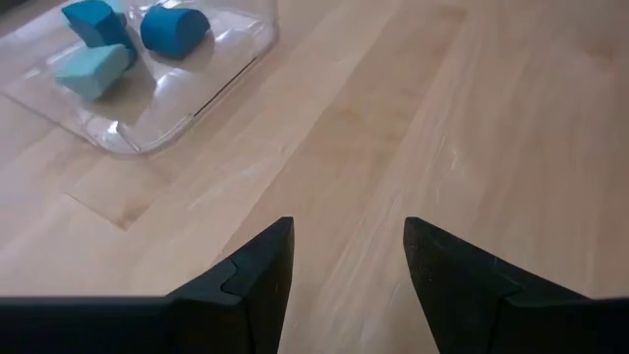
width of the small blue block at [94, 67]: 1.5 in
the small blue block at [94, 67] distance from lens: 7.4 in
